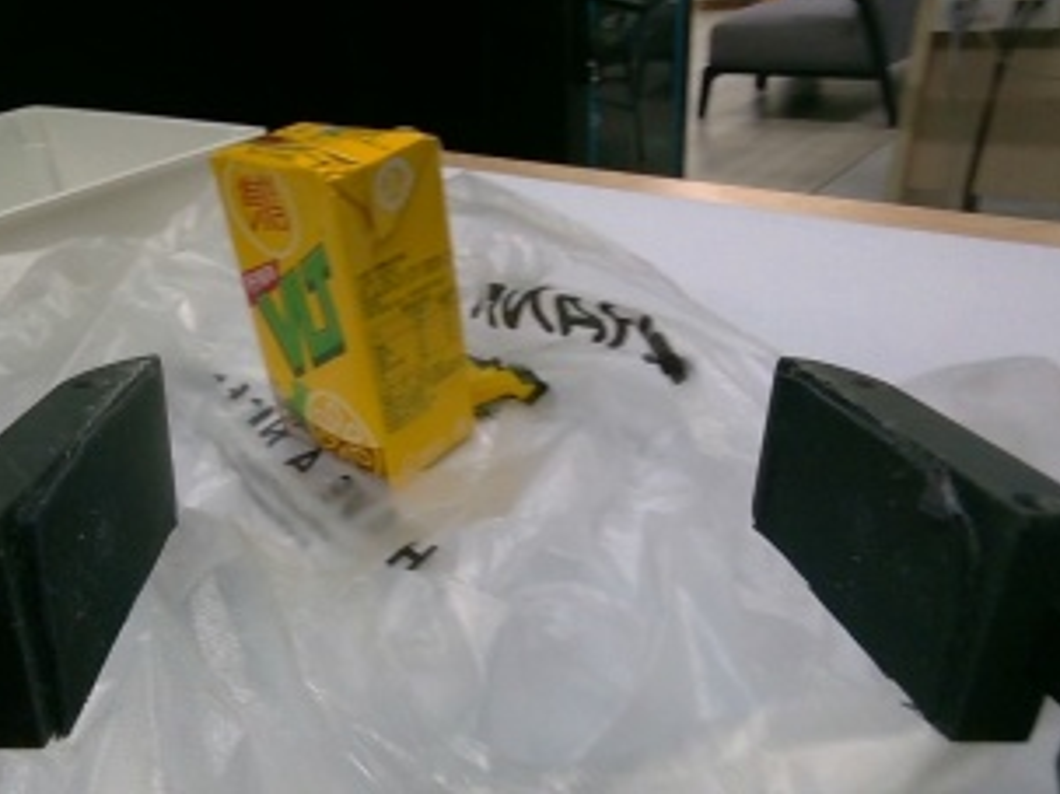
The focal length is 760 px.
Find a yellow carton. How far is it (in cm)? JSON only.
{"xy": [334, 190], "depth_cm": 20.1}
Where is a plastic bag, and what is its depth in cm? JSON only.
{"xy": [606, 648], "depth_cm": 17.5}
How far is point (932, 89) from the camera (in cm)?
127.8
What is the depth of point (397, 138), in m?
0.217
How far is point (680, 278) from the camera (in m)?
0.363
